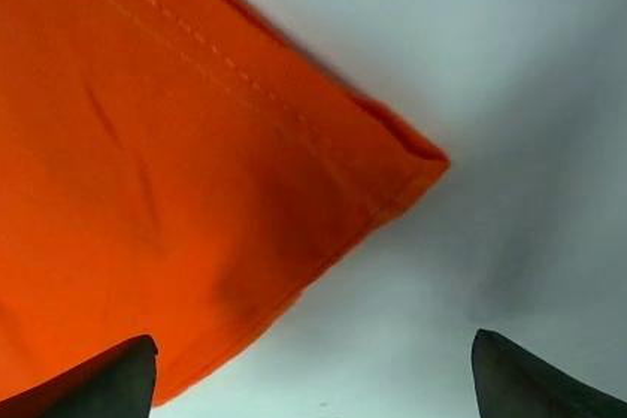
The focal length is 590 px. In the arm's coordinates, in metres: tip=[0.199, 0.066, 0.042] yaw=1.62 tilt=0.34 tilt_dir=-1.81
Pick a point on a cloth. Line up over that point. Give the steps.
Cloth: at (100, 158)
Spot straight below the gripper: (342, 284)
Gap right in the picture ≈ -0.065 m
Gap up in the picture ≈ 0.031 m
Picture right, in the arm's axes = (cos(yaw), sin(yaw)) = (cos(1.62), sin(1.62)) = (-0.049, 0.999)
Picture up, in the arm's axes = (-sin(yaw), cos(yaw)) = (-0.999, -0.049)
Move = gap right × picture right + gap up × picture up = -0.065 × (-0.049, 0.999) + 0.031 × (-0.999, -0.049) = (-0.028, -0.066) m
Target = tip + move = (0.199, 0.066) + (-0.028, -0.066) = (0.171, 0.000) m
Length of the move = √((-0.028)² + (-0.066)²) = 0.072 m
Lined up before moving (within 0.02 m)? 0.072 ≥ 0.02, so no
